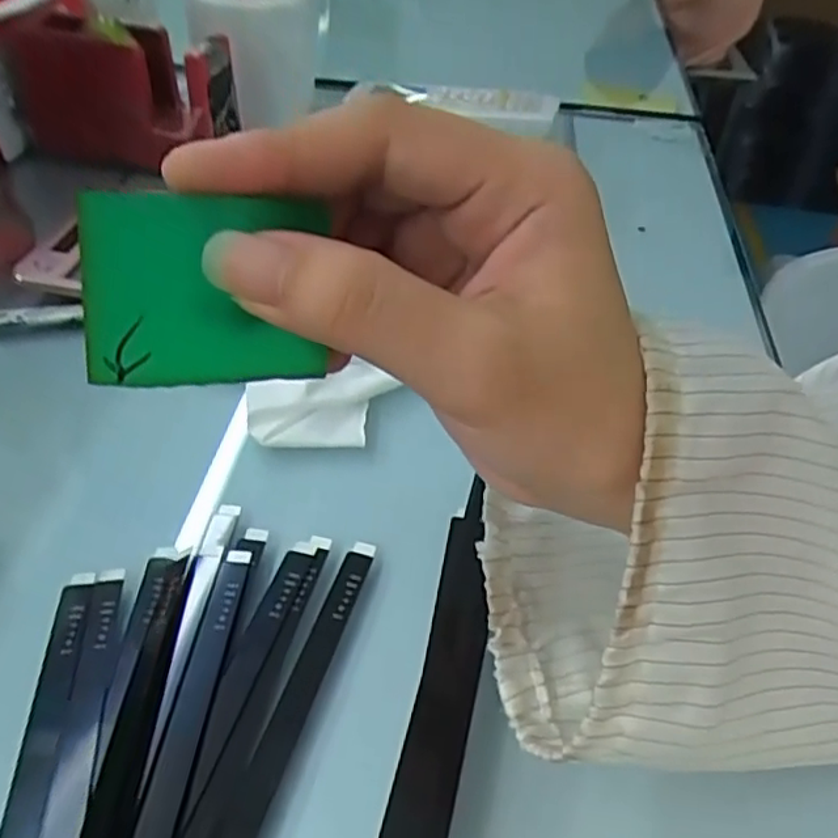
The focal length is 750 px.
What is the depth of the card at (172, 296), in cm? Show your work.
Edge pixels: (78, 228), (329, 228)
Real size ≈ 5.3 cm
Size in pixels = 329 - 78 = 251 px
Distance = focal length × real size / size in pixels = 750 × 5.3 / 251 = 15.8 cm
